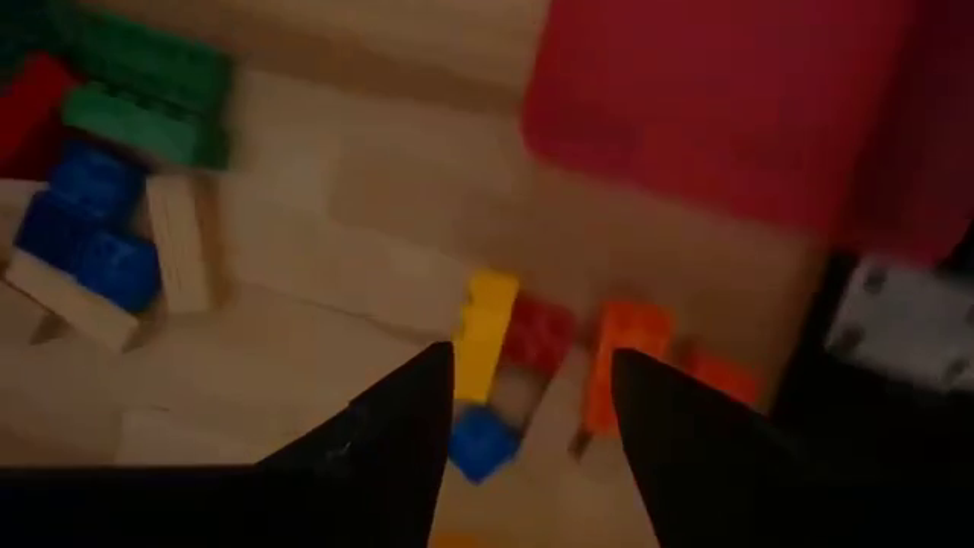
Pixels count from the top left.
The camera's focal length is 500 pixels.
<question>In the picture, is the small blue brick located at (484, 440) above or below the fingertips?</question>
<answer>In the picture, the small blue brick located at (484, 440) is below the fingertips.</answer>
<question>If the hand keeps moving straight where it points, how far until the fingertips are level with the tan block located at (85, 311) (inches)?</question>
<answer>Approx. 5.7 in.</answer>
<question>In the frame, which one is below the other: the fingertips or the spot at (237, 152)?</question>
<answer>In the frame, the fingertips are below the spot at (237, 152).</answer>
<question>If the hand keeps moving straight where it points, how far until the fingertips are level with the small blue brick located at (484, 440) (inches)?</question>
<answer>Approx. 4.7 in.</answer>
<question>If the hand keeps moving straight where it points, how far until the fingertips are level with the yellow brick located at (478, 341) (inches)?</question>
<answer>Approx. 4.9 in.</answer>
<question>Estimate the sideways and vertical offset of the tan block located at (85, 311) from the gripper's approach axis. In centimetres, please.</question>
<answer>In the end effector's frame, pointing the fingers straight at the tan block located at (85, 311) calls for a shift of 22.9 cm to the left and 5.4 cm down.</answer>
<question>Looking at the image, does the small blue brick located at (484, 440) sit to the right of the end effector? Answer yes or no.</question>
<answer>no</answer>
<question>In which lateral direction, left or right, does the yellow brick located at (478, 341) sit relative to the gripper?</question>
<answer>Left, no doubt.</answer>
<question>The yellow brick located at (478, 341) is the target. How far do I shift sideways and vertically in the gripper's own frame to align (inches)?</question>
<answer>It's 0.7 in to the left and 2.4 in down in the gripper's frame.</answer>
